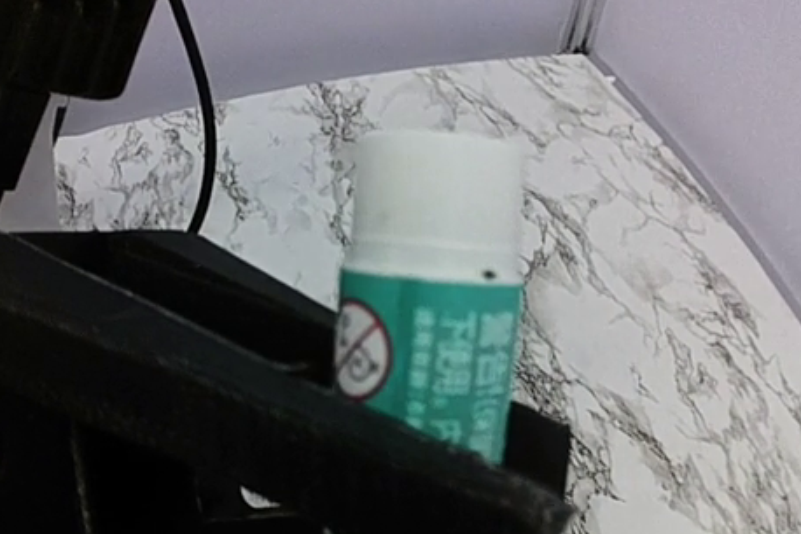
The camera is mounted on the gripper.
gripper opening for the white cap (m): 0.01
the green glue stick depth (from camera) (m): 0.05
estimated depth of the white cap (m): 0.05
